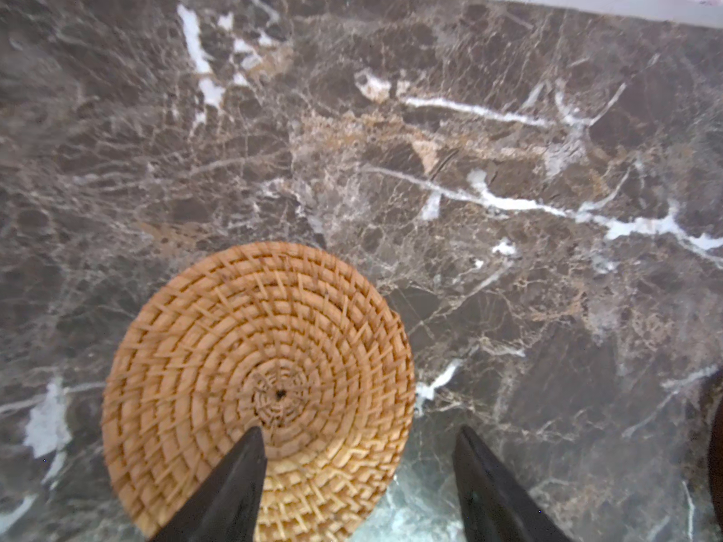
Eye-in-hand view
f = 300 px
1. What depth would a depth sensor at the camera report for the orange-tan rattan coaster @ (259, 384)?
about 10.9 centimetres
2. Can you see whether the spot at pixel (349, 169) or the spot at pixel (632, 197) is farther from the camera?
the spot at pixel (632, 197)
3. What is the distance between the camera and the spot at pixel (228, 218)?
about 11.5 centimetres
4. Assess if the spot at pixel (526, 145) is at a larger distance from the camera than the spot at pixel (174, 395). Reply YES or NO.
YES
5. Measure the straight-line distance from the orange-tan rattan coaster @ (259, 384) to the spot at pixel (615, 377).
about 17.4 centimetres
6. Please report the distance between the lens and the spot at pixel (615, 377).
about 15.7 centimetres
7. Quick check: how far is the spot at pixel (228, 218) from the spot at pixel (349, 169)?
about 5.3 centimetres
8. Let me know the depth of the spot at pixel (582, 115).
about 16.9 centimetres
